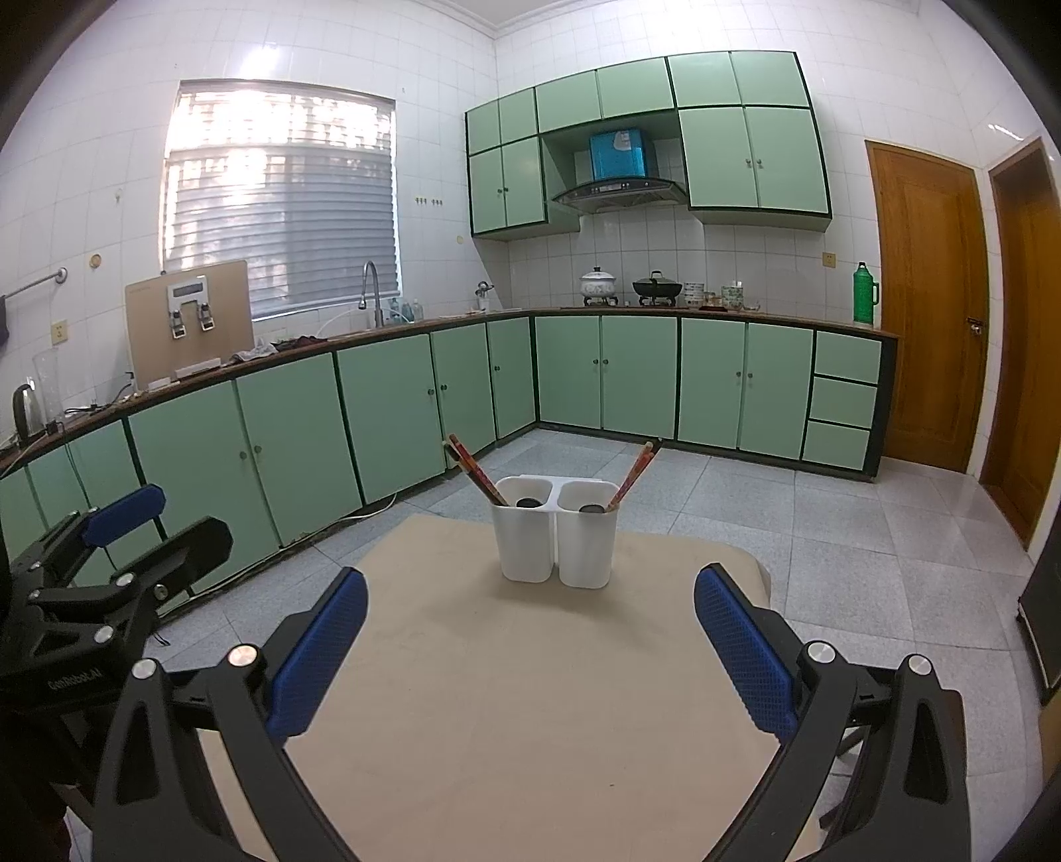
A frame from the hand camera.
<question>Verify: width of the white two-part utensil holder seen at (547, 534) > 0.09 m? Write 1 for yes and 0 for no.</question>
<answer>1</answer>
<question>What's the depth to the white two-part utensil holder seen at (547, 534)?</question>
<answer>47.2 cm</answer>
